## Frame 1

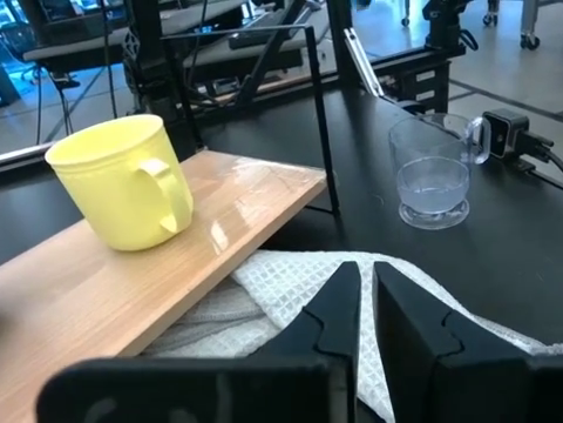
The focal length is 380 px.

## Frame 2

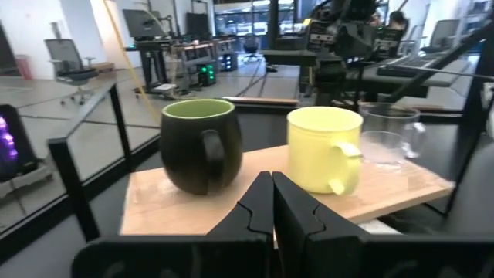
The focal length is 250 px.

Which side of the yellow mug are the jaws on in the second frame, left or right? Left
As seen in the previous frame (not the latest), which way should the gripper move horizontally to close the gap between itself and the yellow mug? Left
